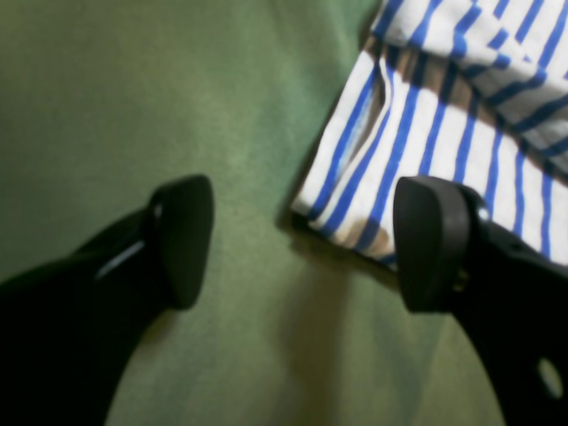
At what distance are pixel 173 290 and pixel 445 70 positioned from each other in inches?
6.18

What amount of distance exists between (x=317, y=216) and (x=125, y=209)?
76mm

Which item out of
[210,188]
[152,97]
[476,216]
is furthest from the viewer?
[152,97]

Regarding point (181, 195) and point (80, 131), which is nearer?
point (181, 195)

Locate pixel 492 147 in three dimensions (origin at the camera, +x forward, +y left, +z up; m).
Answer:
(0.157, -0.107, 0.033)

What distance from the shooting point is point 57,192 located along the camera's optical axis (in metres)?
0.127

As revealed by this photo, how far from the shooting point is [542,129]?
5.96 inches

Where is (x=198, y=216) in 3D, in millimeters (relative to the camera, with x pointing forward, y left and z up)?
(100, 26, -1)

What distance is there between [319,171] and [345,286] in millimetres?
53

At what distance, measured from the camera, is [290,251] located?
140 millimetres

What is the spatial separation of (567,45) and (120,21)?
9.09 inches

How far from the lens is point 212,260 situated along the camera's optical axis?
0.134 m

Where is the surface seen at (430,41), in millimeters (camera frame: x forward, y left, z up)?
(137, -65, 75)

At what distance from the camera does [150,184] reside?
0.133 metres

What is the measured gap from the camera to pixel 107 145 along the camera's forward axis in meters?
0.132

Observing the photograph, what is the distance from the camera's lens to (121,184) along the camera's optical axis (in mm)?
131

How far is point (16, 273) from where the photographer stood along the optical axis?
0.123 m

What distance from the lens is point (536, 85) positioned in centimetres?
14.0

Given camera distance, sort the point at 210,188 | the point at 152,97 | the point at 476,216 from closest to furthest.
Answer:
1. the point at 476,216
2. the point at 210,188
3. the point at 152,97

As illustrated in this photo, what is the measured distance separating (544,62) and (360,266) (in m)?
0.154

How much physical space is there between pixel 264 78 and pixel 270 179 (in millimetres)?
45

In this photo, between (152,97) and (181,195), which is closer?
(181,195)

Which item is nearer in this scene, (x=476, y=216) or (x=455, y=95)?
(x=476, y=216)
